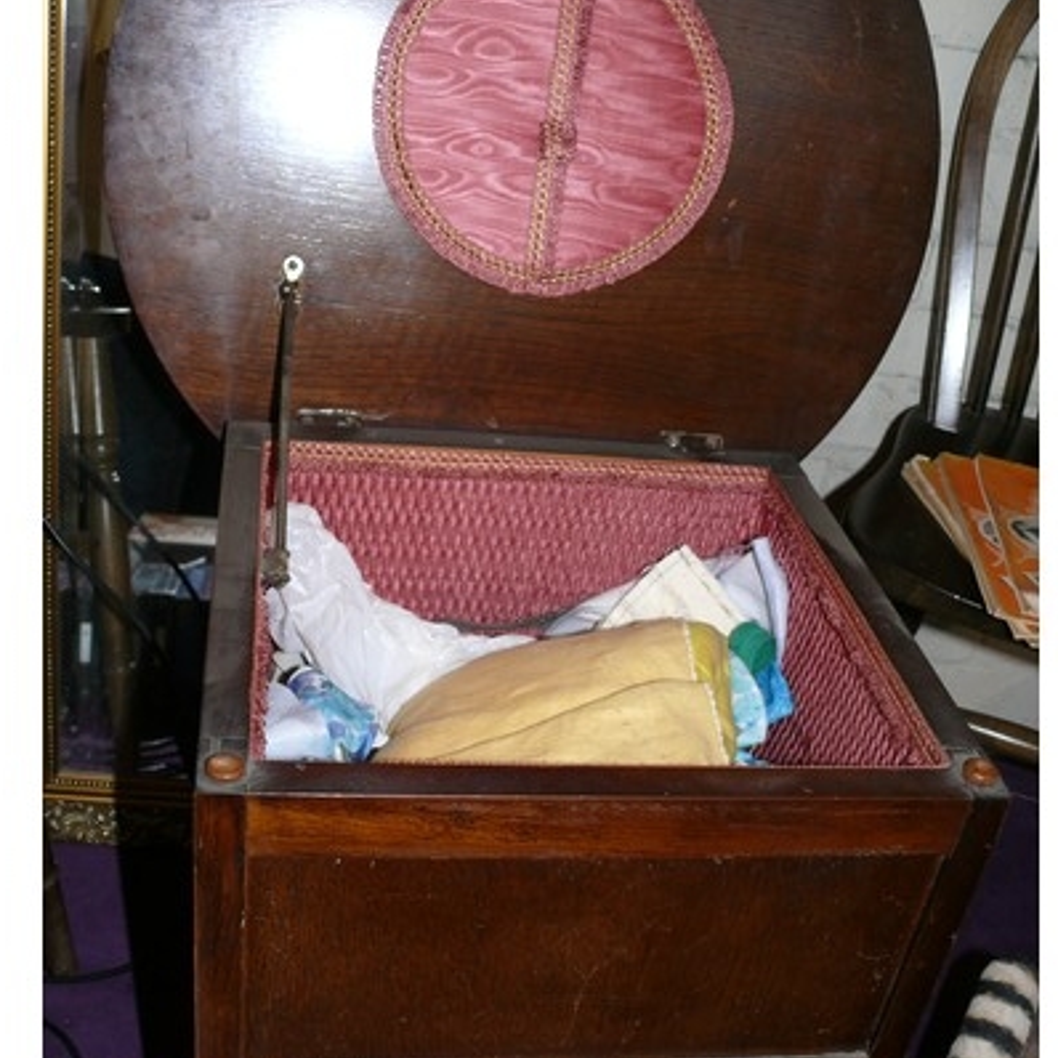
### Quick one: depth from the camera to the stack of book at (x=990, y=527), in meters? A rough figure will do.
1.37 m.

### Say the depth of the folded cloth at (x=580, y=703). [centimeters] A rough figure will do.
107 cm.

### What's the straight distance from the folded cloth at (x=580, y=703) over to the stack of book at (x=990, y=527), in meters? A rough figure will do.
0.43 m.

